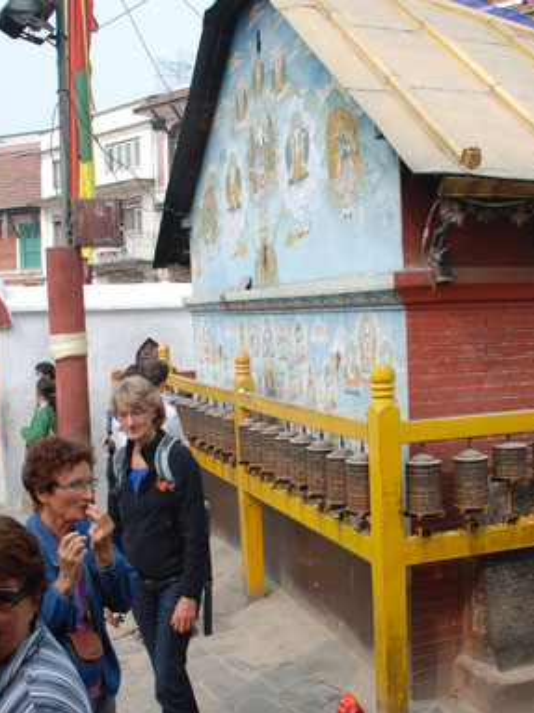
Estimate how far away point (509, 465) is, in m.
5.01
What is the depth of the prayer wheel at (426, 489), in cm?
488.7
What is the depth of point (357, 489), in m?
4.93
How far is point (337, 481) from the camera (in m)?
5.23
